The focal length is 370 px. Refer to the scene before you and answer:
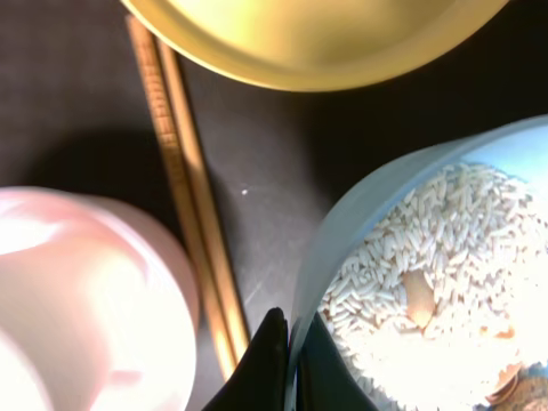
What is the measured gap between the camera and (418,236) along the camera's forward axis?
0.13m

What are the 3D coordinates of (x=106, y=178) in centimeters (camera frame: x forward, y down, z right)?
(17.6, -1.3, -7.8)

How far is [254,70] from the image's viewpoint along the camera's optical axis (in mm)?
150

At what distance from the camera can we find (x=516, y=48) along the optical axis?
0.15 metres

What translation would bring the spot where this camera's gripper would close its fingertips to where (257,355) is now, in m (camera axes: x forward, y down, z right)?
(-0.027, -0.007, -0.006)

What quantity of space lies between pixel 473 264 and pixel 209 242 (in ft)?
0.37

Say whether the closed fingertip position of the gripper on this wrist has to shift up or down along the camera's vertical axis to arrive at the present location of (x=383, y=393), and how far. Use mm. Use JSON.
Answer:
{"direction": "down", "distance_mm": 34}

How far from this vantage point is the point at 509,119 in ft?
0.51

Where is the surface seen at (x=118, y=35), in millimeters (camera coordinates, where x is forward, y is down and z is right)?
(163, -74, -68)

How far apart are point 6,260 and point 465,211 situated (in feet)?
0.50

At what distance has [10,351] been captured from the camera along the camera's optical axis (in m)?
0.10

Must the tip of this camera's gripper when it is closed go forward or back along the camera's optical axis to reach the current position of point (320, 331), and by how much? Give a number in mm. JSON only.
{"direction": "back", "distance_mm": 17}

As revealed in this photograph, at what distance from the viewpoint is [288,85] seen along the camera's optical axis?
0.15m

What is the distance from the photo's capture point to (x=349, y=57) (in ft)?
0.50

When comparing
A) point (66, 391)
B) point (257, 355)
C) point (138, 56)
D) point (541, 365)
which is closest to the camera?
point (257, 355)

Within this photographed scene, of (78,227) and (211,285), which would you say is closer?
(78,227)

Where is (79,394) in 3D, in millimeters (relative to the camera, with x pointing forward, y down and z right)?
(115, 58, -59)

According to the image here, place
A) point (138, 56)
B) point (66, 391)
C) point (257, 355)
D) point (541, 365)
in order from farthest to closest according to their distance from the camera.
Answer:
point (138, 56), point (541, 365), point (66, 391), point (257, 355)

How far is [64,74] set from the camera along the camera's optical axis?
168mm

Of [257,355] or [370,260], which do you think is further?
[370,260]

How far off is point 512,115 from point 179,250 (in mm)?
158

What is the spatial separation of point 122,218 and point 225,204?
48mm

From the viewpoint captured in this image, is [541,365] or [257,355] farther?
[541,365]

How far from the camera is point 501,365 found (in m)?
0.13

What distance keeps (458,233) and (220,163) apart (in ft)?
0.34

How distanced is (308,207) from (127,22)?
11.3cm

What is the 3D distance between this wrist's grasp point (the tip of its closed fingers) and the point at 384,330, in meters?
0.05
